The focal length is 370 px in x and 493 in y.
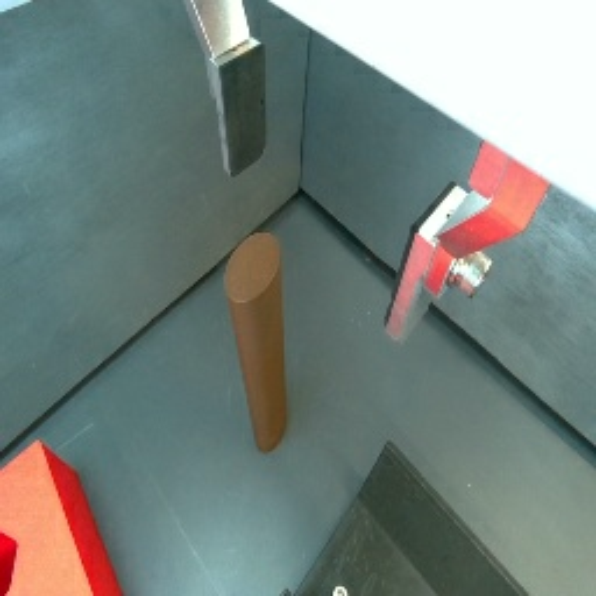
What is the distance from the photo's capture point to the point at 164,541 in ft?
0.83

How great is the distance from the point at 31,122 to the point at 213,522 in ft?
0.87

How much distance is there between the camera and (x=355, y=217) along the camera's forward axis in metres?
0.37

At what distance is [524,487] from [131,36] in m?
0.42

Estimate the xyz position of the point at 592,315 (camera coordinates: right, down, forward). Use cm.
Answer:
(23.0, 0.9, 27.5)

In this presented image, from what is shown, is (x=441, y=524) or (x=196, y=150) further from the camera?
(x=196, y=150)

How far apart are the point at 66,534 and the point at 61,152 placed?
0.700 ft

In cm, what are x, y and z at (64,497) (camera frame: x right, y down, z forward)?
(-14.3, 9.3, 22.7)

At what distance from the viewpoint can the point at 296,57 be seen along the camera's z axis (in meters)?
0.40

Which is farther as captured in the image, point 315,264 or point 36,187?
point 315,264

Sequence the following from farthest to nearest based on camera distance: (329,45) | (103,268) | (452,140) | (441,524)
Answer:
1. (329,45)
2. (452,140)
3. (103,268)
4. (441,524)

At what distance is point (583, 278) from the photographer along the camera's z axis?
0.28 meters

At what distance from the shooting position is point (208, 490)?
0.27 m

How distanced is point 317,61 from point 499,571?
378 mm

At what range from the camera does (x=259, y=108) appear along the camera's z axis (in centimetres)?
12.8

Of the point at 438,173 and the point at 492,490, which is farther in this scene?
the point at 438,173

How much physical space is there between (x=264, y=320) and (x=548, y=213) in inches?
10.14

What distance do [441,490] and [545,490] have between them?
7.8 cm

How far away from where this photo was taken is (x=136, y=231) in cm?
31.9

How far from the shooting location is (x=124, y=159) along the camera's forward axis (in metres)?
0.31

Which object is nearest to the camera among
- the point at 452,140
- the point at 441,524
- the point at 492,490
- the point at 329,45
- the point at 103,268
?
the point at 441,524

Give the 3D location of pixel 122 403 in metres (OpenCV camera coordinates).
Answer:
(-0.140, 0.065, 0.301)

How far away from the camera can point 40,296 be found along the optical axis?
0.28 metres
